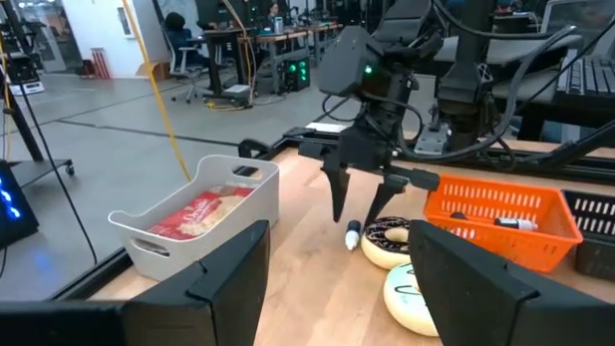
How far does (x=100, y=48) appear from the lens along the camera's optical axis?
5758mm

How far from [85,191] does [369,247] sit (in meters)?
2.67

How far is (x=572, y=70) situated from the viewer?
80.7 centimetres

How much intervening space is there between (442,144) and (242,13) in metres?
4.16

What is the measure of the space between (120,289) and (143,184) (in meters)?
2.34

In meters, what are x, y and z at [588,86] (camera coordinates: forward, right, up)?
(0.674, 0.594, 0.183)

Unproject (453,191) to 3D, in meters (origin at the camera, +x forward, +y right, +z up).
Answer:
(0.455, 0.206, -0.027)

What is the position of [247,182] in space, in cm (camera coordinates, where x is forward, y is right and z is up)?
(49.8, -9.2, -1.5)

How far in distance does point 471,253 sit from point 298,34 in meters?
5.09

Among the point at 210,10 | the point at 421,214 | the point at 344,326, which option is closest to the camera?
the point at 344,326

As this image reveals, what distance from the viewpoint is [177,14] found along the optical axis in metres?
4.47

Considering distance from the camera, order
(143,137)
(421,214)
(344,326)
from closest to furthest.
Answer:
(344,326) → (421,214) → (143,137)

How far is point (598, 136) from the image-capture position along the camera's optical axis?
49.4 centimetres

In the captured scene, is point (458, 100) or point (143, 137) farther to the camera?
point (143, 137)

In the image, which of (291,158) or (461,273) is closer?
(461,273)

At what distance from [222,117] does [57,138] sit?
1.83 metres

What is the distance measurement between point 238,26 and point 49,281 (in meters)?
3.61

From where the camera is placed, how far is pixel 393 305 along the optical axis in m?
0.31

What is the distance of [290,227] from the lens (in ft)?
1.53

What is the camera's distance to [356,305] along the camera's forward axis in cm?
33.5

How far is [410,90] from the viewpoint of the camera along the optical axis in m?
0.41

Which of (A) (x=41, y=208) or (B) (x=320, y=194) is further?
(A) (x=41, y=208)

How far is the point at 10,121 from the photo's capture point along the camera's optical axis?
296.1 cm
